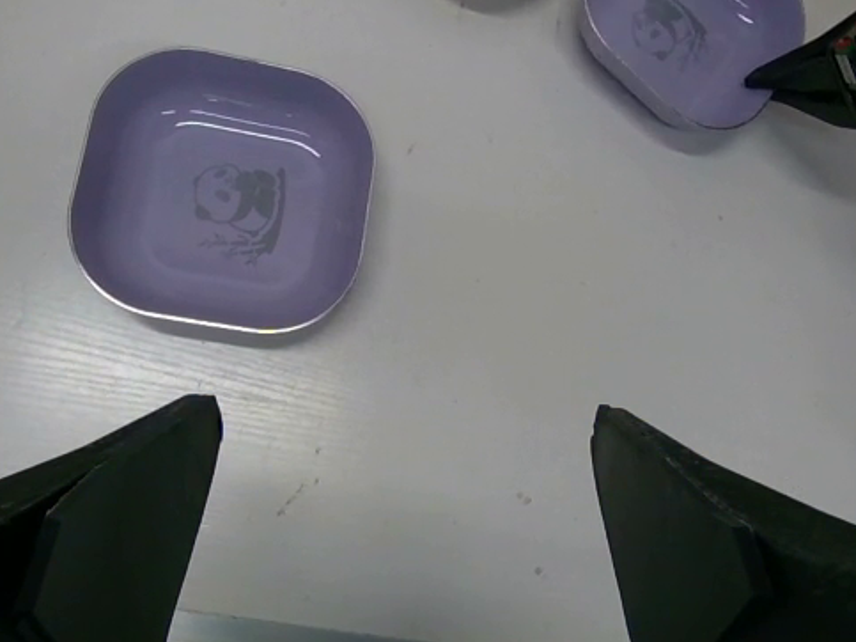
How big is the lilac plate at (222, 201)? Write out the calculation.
Real size ≈ 14.3 cm
Edge pixels: (82, 165), (366, 220)
Size in the image = √((366 − 82)² + (220 − 165)²) = 289 px
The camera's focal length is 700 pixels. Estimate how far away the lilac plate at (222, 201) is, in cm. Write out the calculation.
Distance = focal length × real size / size in the image = 700 × 14.3 / 289 = 34.6 cm
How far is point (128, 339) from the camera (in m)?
0.36
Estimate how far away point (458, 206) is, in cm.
40.8
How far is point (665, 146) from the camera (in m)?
0.45
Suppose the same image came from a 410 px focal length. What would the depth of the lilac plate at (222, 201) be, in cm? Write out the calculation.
Distance = focal length × real size / size in the image = 410 × 14.3 / 289 = 20.3 cm
